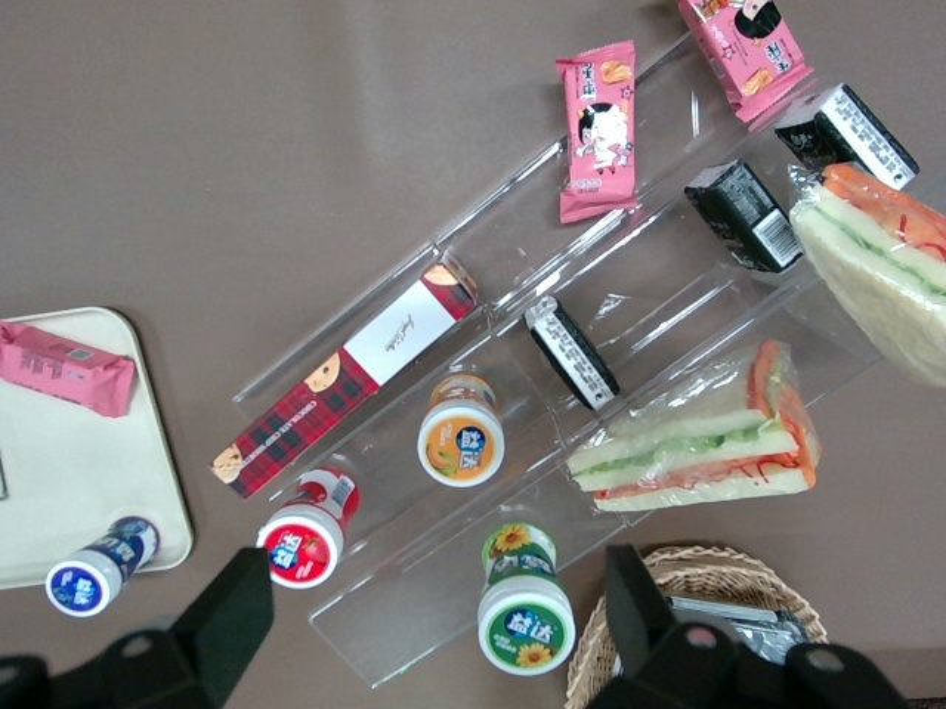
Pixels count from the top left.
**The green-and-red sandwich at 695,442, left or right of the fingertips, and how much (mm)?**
Roughly 120 millimetres right for the green-and-red sandwich at 695,442.

